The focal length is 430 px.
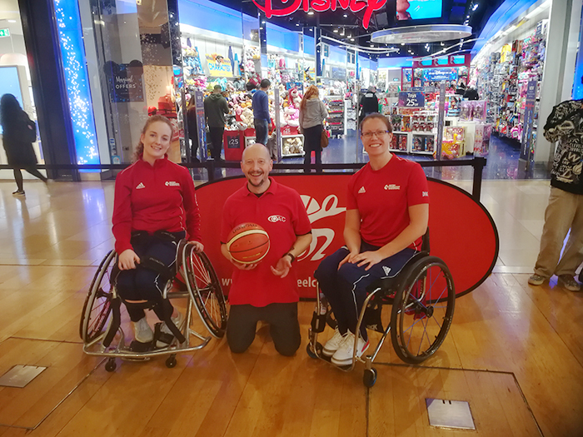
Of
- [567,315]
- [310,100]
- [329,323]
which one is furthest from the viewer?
[310,100]

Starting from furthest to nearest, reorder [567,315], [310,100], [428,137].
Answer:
[428,137] → [310,100] → [567,315]

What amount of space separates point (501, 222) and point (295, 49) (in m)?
9.57

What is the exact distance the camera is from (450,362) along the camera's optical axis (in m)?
2.37

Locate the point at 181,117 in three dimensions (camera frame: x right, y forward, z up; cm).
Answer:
(-189, 740, 174)

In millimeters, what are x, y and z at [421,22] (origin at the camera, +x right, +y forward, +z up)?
(3621, 11891, 5461)

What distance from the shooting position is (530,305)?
298 centimetres

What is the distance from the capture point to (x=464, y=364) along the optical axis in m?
2.34

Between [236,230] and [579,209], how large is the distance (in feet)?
8.39

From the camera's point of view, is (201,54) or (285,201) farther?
(201,54)

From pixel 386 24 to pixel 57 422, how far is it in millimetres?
15565

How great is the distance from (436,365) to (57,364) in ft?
7.02

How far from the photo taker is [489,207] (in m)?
5.40

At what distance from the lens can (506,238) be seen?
14.3 feet

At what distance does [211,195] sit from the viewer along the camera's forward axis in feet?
10.4

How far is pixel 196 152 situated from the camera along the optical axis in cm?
939

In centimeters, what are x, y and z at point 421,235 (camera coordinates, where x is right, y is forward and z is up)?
(69, 227, -9)

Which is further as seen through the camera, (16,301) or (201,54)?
(201,54)

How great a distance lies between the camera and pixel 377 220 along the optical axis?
229 cm

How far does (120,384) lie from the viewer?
2.24m

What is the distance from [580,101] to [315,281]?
2253mm

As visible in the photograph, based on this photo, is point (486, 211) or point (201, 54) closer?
point (486, 211)

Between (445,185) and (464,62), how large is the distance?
20.8 meters
